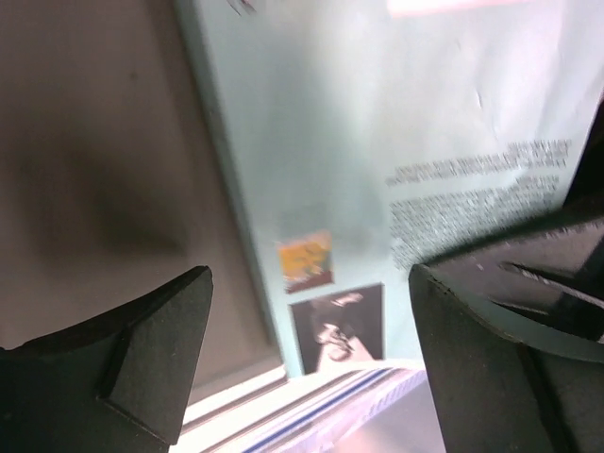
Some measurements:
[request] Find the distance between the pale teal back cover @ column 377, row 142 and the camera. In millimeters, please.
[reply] 139
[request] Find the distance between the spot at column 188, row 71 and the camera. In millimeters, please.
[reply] 118
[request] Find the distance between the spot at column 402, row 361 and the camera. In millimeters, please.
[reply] 199
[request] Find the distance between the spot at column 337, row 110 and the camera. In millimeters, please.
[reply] 129
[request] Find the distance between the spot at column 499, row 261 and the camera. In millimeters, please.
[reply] 155
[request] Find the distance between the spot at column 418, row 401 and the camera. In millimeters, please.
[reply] 443
